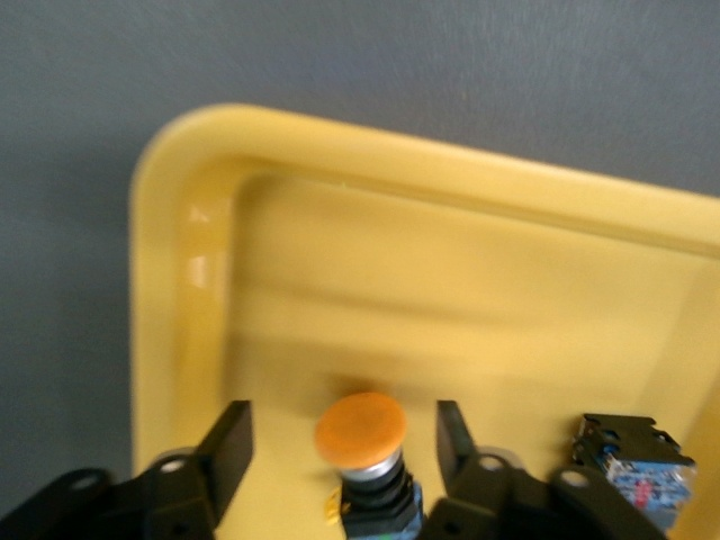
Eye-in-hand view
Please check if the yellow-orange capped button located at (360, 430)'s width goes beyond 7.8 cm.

No

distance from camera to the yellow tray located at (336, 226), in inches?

6.7 in

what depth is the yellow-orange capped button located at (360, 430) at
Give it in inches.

6.9 in

